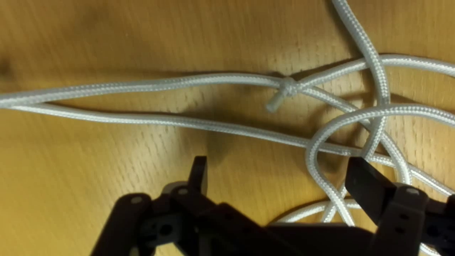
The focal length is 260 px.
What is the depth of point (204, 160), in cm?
14.8
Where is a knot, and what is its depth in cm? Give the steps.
Position in the image: (288, 91)
Edges: (273, 112), (293, 79)
Size in pixels = sqrt((293 - 273)**2 + (112 - 79)**2) = 39 px
Physical size ~ 2.3 cm
Distance from the camera = focal length * physical size / size in pixels = 260 * 2.3 / 39 = 15.3 cm
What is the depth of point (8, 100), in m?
0.145
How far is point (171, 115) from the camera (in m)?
0.164
